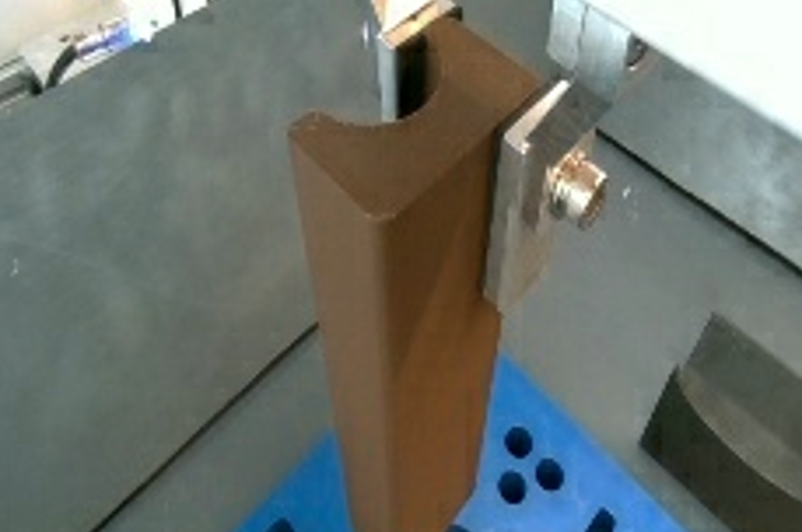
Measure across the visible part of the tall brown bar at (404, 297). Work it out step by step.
True size ≈ 5.5 cm
Endpoints: (312, 284), (499, 312)
Size in pixels = √((499 − 312)² + (312 − 284)²) = 189 px
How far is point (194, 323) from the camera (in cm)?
41.0
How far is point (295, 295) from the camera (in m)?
0.462
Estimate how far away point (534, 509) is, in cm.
35.1
